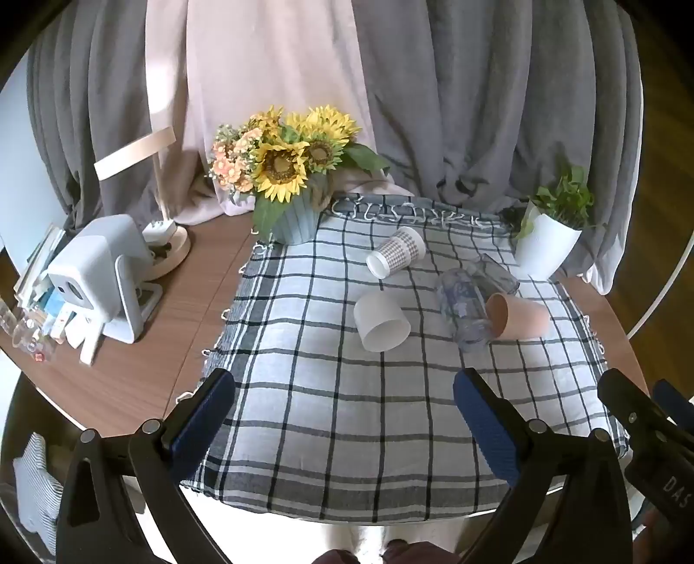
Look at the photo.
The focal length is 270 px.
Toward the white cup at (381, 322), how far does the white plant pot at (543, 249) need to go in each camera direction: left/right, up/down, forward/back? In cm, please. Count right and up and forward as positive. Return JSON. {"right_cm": -37.2, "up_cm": -12.8, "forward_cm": -11.4}
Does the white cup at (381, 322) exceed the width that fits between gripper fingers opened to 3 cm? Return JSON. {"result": true}
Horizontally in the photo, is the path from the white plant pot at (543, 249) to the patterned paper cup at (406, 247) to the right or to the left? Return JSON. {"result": "left"}
